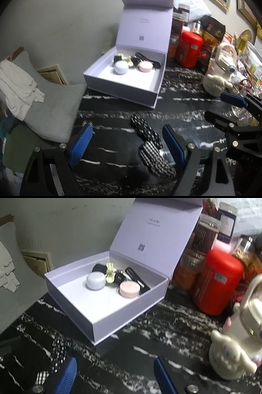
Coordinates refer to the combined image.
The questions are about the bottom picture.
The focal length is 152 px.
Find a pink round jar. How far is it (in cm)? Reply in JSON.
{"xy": [129, 289], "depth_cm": 36.7}
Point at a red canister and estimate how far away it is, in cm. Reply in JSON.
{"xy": [217, 281], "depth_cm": 27.9}
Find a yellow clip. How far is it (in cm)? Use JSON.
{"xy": [109, 272], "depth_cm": 39.8}
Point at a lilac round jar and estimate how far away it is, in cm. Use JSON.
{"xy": [95, 280], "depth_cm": 37.6}
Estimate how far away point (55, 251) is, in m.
0.806
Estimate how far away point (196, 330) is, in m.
0.312
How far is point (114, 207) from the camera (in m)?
0.492
